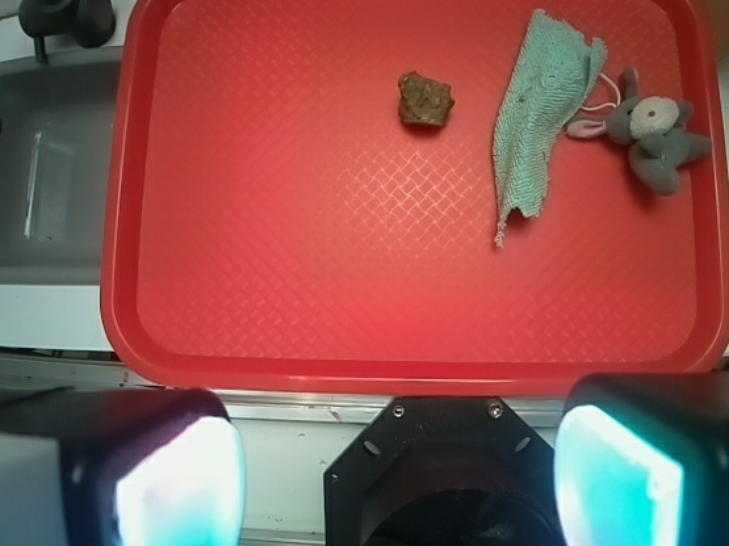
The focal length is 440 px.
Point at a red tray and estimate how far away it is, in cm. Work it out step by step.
Location: (380, 347)
Opposite edges: (112, 173), (725, 173)
Span in pixels = 725 - 112 = 613 px
Physical span: about 39.7 cm
Depth = focal length * physical span / span in pixels = 440 * 39.7 / 613 = 28.5 cm
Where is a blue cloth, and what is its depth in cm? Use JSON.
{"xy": [541, 109], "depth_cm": 25.9}
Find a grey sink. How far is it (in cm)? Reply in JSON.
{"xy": [44, 189], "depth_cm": 30.8}
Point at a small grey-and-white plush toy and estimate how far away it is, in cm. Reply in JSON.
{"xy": [652, 139], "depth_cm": 24.6}
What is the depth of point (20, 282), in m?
0.304
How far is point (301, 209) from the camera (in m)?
0.285
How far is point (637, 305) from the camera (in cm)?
27.1
